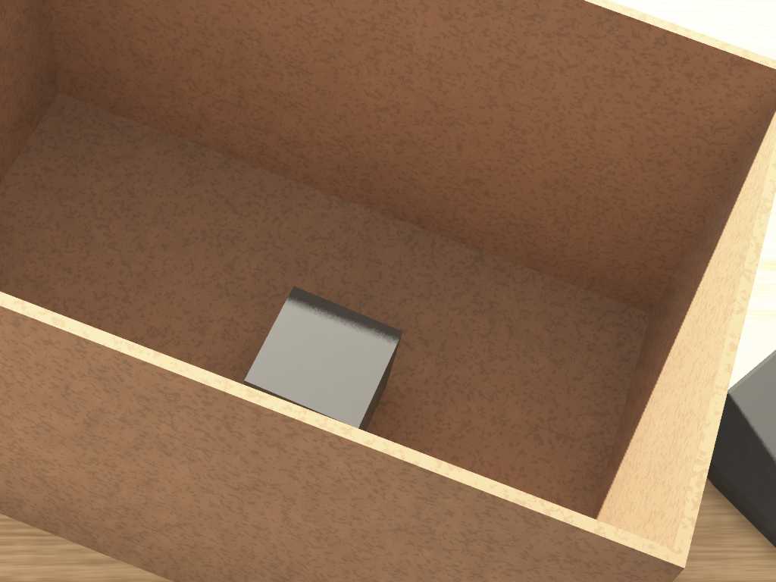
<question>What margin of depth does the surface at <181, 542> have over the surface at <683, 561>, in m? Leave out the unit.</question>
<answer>0.114</answer>
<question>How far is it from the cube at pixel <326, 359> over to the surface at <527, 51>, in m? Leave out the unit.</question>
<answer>0.141</answer>
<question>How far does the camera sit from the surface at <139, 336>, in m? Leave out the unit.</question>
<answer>0.598</answer>
